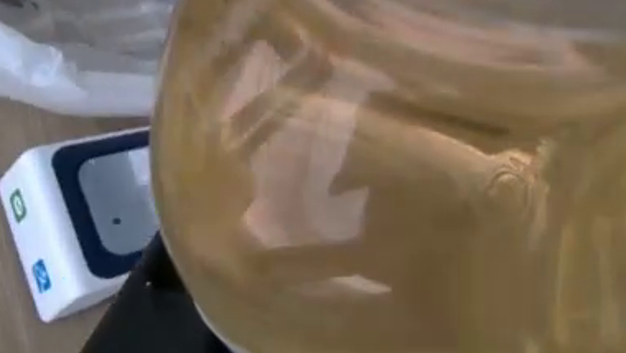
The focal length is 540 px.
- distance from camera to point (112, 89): 34.2 centimetres.
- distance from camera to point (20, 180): 33.1 centimetres.
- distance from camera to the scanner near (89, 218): 32.5 centimetres.
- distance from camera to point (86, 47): 41.5 centimetres.
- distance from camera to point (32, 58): 31.6 centimetres.
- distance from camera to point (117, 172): 34.5 centimetres.
